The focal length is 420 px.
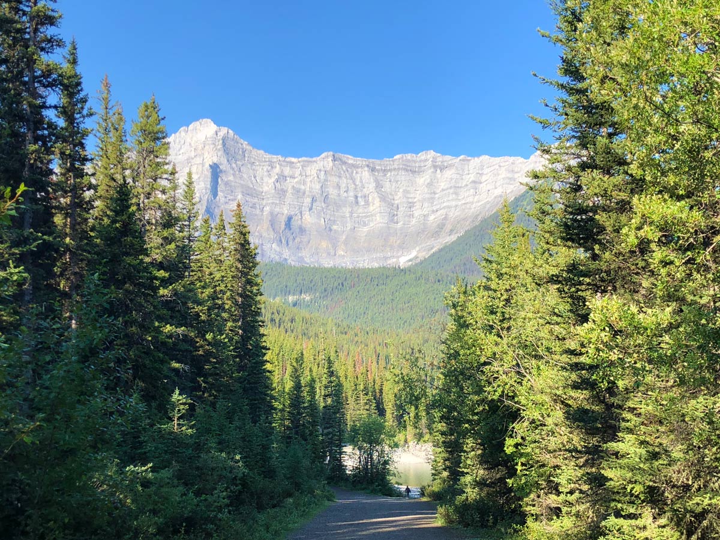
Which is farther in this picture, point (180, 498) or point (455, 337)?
point (455, 337)

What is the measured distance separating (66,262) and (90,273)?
48.5 feet

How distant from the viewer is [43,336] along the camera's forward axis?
598 centimetres

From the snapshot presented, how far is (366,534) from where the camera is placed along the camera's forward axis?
1633cm

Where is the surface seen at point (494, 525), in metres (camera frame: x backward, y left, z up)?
(-17.66, -5.69, -10.82)

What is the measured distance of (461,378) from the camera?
69.6 ft

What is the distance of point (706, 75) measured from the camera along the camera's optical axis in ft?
20.2

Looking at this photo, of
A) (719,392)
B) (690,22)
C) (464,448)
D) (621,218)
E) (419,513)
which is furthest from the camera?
(419,513)

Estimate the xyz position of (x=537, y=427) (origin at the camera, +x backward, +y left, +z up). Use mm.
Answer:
(-13625, -5820, -5153)

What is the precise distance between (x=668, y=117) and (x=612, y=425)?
7.62 metres

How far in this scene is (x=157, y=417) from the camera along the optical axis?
15258mm

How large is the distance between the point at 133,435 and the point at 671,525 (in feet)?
50.6

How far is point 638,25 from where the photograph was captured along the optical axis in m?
6.77

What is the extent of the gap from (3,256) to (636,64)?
699 inches

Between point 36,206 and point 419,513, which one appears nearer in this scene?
point 36,206

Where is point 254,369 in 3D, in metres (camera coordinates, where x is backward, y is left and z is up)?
(-33.12, 8.42, -7.95)

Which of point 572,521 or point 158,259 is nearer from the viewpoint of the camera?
point 572,521

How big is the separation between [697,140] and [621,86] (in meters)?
1.97

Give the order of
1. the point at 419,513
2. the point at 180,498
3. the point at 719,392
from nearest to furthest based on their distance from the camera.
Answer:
1. the point at 719,392
2. the point at 180,498
3. the point at 419,513

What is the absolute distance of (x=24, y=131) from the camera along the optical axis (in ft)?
53.9

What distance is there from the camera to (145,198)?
82.0ft

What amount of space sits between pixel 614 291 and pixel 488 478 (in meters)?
11.8

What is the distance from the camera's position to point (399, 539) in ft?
50.5
